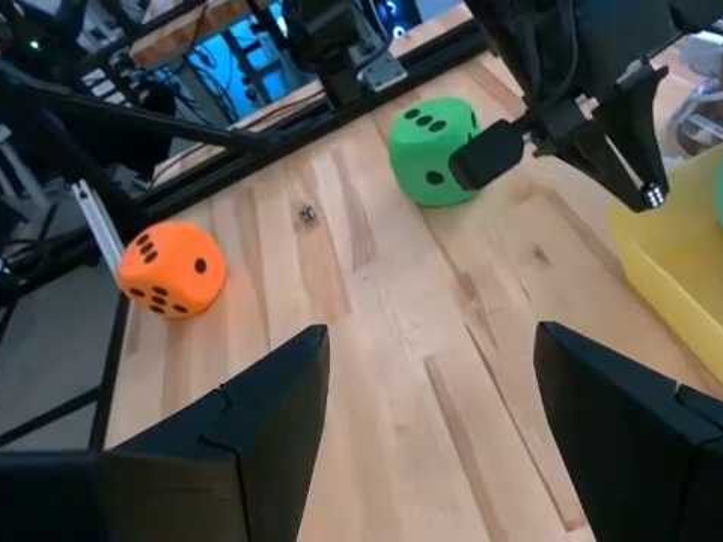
Operator: How distant is pixel x=232, y=416 from pixel x=342, y=458?
a. 63.5 cm
b. 16.9 cm
c. 32.8 cm
Robot: c
Operator: What's the spatial distance between pixel x=249, y=288 and pixel x=574, y=359?
a. 98.4 cm
b. 393.3 cm
c. 49.2 cm
d. 196.7 cm
Robot: c
Operator: Judging from the image, how far is pixel x=167, y=68 from pixel x=6, y=279?
a. 67.3 cm
b. 127.8 cm
c. 242.8 cm
d. 35.4 cm
Robot: b
Operator: What is the distance between the camera and pixel x=470, y=357?
a. 73.2 cm
b. 141.9 cm
c. 274.8 cm
d. 37.8 cm
Robot: d
